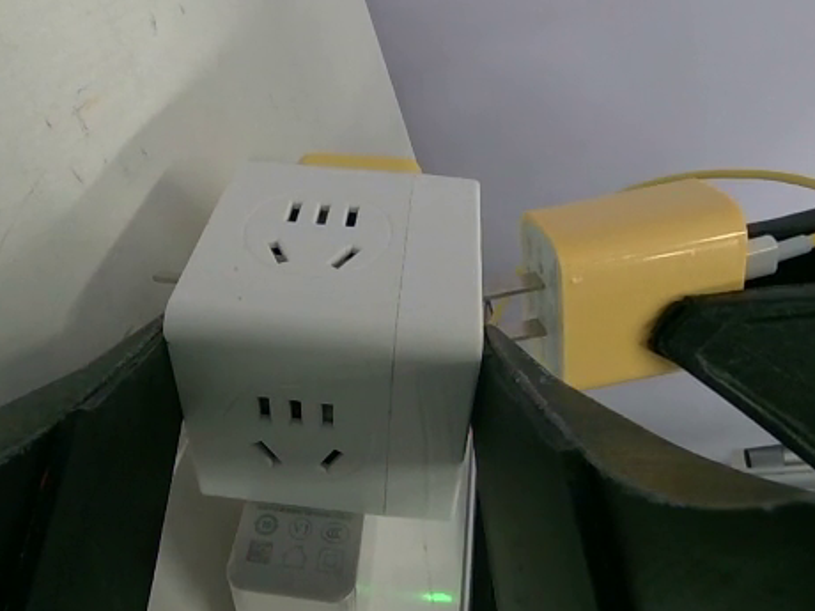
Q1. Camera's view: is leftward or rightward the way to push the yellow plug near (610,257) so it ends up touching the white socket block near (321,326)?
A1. leftward

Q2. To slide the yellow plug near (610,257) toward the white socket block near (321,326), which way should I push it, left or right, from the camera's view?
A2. left

